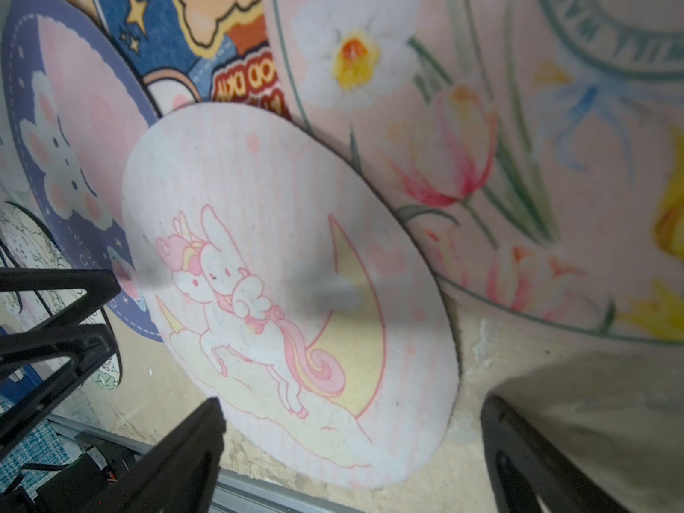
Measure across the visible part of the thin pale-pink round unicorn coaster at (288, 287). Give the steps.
Real size ≈ 17.6 cm
Opposite edges: (148, 131), (430, 456)
Size in the image = √((430 - 148)² + (456 - 131)²) = 430 px
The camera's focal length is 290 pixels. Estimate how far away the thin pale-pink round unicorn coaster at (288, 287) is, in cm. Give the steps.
Distance from the camera = focal length × real size / size in the image = 290 × 17.6 / 430 = 11.9 cm
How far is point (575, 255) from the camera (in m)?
0.07
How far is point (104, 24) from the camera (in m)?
0.12
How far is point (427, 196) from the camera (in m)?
0.08
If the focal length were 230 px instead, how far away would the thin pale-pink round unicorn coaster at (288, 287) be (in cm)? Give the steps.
Distance from the camera = focal length × real size / size in the image = 230 × 17.6 / 430 = 9.4 cm
